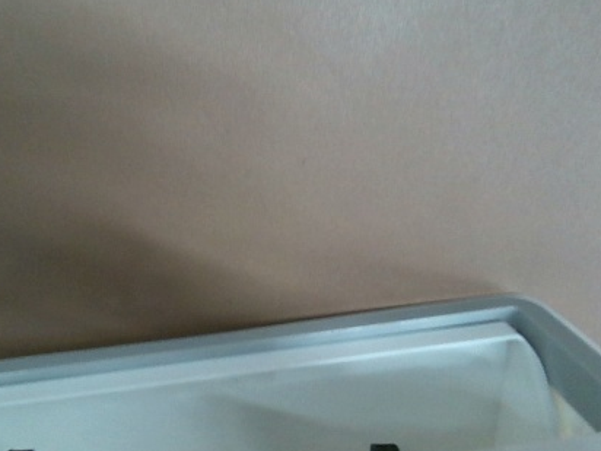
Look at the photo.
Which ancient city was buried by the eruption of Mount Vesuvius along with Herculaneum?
Pompeii
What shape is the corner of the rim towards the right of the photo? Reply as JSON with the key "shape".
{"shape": "rounded"}
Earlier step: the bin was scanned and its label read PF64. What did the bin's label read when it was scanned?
PF64
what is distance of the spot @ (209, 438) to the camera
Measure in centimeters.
21.8 centimeters
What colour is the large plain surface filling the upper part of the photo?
It is a brownish beige.
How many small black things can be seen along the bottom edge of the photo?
Two
